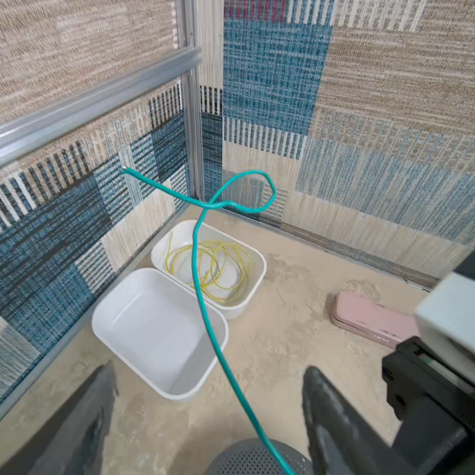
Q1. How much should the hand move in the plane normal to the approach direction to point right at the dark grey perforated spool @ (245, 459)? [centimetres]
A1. Right by 5.3 centimetres; down by 33.1 centimetres.

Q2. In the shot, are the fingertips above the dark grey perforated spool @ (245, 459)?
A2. Yes.

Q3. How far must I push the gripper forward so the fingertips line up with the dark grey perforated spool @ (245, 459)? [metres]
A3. 0.129 metres.

